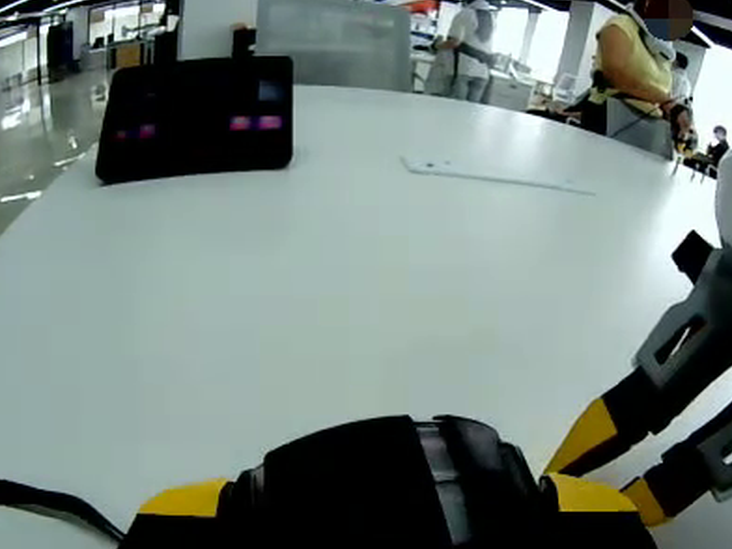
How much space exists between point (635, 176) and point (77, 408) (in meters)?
1.02

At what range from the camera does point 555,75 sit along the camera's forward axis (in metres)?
5.29

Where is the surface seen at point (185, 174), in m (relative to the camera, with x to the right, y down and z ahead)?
(-0.201, -0.112, 0.398)

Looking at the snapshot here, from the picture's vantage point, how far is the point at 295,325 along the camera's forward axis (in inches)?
9.38

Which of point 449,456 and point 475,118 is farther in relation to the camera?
point 475,118

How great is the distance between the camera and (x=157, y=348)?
0.20 meters

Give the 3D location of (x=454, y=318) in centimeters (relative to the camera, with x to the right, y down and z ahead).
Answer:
(5.9, 2.9, 26.0)

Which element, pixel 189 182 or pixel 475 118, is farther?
pixel 475 118

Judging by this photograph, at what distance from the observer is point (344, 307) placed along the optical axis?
25.7 centimetres

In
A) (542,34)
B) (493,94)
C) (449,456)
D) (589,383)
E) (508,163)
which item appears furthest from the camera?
(542,34)

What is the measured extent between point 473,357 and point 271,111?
1.149 feet

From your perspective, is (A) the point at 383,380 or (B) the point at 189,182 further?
(B) the point at 189,182

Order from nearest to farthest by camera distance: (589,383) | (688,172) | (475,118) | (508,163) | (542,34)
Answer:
(589,383) → (508,163) → (475,118) → (688,172) → (542,34)

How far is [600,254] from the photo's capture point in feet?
1.21

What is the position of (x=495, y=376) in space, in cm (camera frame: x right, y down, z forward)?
(7.7, 6.0, 22.0)

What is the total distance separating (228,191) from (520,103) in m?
3.52

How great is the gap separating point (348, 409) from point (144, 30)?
20.124 ft

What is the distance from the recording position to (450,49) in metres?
2.50

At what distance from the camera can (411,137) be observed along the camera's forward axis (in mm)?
618

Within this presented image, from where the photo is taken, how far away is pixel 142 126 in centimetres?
38.1

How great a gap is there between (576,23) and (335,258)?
6.99m

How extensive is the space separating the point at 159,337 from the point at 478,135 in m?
0.68

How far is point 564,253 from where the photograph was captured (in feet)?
1.18
